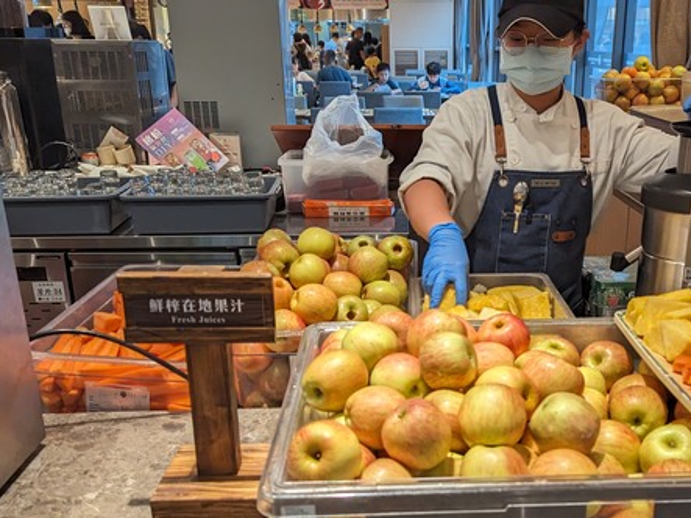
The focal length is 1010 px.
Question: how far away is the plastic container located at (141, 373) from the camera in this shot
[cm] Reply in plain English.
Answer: The estimated depth of the plastic container located at (141, 373) from the camera is 143.3 cm.

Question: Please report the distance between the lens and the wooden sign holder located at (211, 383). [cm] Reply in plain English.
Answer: Along the camera's viewing axis, the wooden sign holder located at (211, 383) is 114.9 cm out.

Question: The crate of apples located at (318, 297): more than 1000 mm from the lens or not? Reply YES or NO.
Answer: YES

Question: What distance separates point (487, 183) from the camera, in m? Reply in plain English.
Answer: The camera is separated from point (487, 183) by 2.107 m.

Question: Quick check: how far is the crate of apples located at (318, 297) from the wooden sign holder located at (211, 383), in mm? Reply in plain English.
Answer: A straight line from the crate of apples located at (318, 297) to the wooden sign holder located at (211, 383) would be 498 mm long.

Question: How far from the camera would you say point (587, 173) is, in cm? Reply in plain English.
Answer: The camera is separated from point (587, 173) by 210.5 cm.

